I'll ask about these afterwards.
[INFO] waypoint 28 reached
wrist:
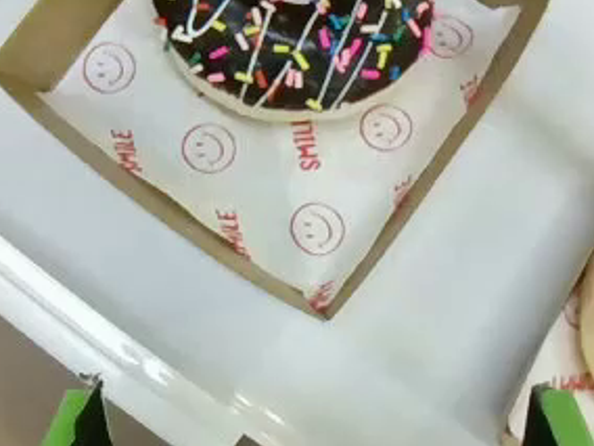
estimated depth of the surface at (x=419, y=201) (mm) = 240
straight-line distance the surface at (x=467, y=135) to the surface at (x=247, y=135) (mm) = 72
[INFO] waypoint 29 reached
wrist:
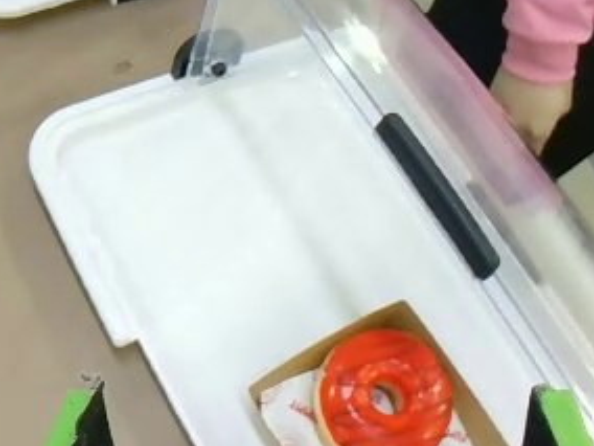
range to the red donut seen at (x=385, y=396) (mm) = 480
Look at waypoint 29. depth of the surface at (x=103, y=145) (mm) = 538
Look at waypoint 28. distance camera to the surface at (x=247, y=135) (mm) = 249
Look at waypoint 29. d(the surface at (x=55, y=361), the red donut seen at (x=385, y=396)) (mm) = 215
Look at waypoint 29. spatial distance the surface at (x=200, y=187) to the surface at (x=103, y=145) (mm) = 77
